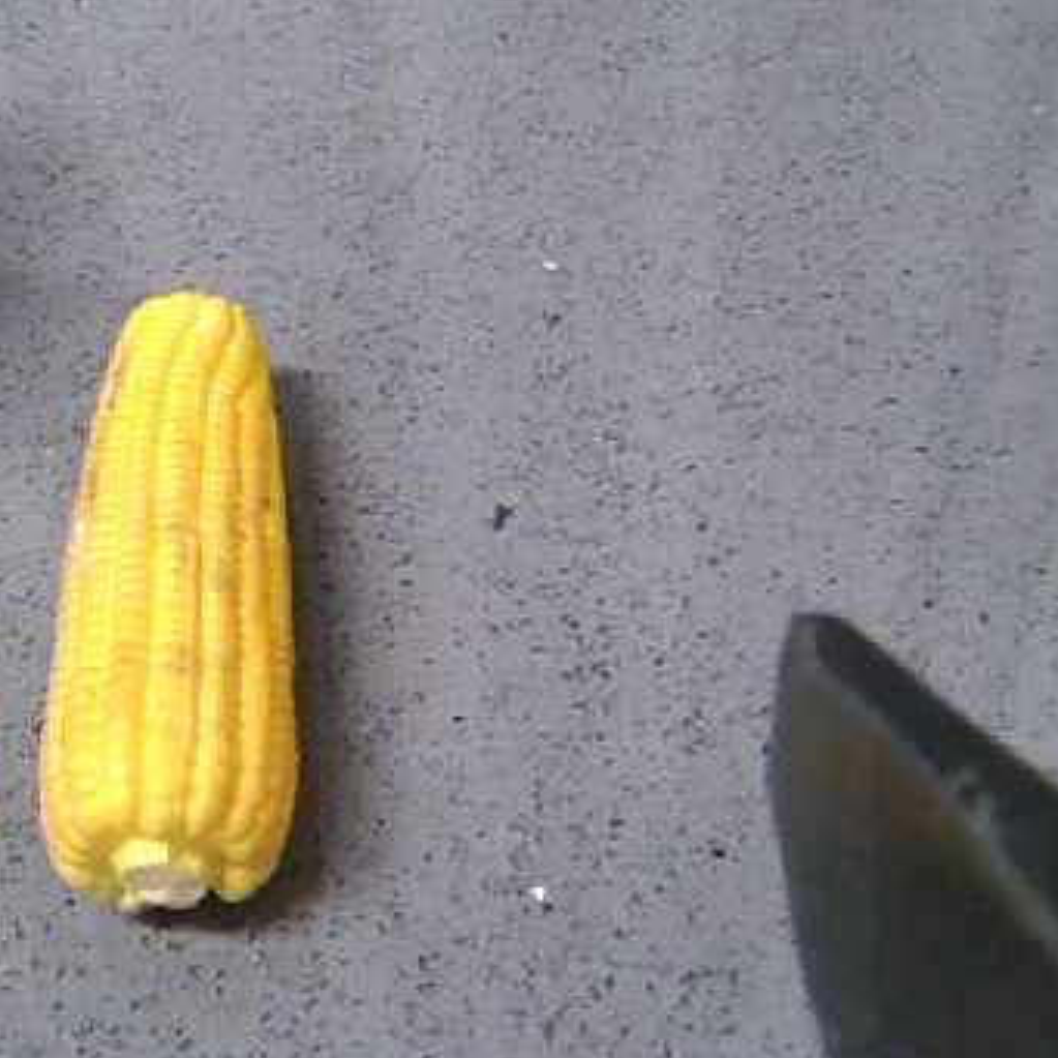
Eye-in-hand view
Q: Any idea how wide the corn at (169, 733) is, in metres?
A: about 0.048 m
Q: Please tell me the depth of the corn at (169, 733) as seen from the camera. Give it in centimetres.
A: about 28.5 cm
